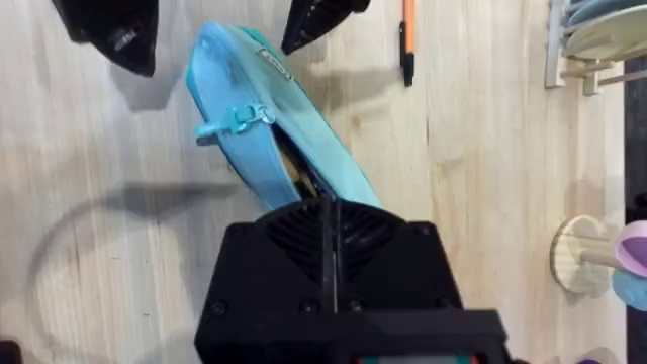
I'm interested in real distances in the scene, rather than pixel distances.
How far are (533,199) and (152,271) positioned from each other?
1.409 ft

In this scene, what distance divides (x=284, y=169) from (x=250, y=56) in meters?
0.089

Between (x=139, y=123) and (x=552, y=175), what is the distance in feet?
1.533

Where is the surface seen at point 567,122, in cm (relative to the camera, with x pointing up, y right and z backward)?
(6.9, 30.4, -46.8)

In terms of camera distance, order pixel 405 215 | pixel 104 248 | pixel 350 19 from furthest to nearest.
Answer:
pixel 405 215, pixel 350 19, pixel 104 248

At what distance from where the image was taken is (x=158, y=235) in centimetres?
31.5

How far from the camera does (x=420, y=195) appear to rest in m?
0.400

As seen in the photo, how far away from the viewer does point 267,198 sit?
287mm

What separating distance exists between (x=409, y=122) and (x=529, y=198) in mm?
191

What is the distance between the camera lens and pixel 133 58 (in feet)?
0.695

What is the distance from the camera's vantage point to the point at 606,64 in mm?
455

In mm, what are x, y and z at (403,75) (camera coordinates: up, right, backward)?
(106, 79, -385)

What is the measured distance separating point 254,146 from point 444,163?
0.235 metres

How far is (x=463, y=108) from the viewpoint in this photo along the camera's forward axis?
413 millimetres

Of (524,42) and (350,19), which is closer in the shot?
(350,19)

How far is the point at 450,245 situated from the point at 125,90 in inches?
14.00

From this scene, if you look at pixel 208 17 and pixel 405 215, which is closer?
pixel 208 17

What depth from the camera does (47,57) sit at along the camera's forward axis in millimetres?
281

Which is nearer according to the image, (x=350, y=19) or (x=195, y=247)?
(x=195, y=247)

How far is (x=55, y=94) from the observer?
0.934ft

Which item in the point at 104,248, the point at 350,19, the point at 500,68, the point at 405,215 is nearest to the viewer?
the point at 104,248

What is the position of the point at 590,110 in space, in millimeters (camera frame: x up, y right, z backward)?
(87, 342, -481)

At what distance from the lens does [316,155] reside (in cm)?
27.0
